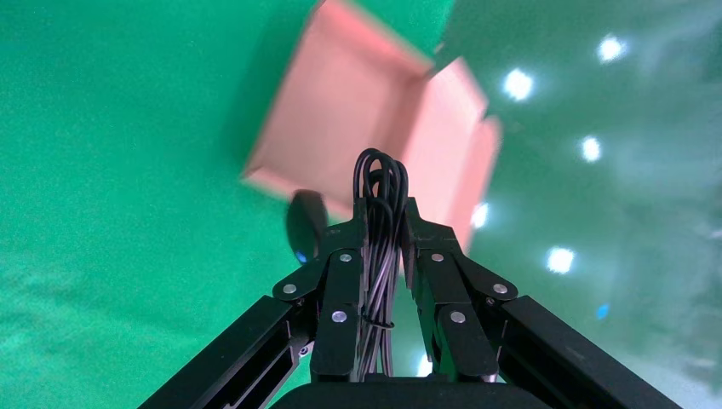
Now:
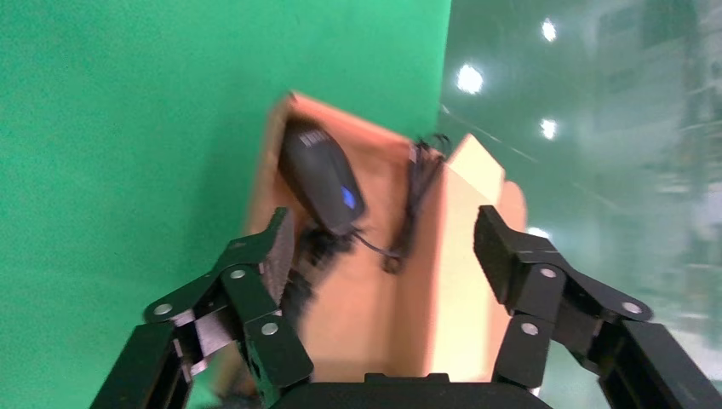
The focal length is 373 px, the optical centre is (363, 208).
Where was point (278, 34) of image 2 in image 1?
out of view
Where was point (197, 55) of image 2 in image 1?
out of view
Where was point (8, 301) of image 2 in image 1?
[139, 67]
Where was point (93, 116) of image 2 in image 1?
out of view
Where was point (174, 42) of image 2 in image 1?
out of view
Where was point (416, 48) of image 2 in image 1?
out of view
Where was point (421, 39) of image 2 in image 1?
out of view
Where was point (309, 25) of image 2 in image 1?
out of view
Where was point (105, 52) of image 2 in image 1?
out of view
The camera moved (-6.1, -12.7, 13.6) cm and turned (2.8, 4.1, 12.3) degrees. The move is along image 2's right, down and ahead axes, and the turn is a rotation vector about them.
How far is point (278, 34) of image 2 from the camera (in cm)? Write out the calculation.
Match in image 1: out of view, so can't triangulate
Depth ≈ 35.6 cm
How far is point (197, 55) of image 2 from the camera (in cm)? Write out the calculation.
Match in image 1: out of view, so can't triangulate
Depth ≈ 30.8 cm
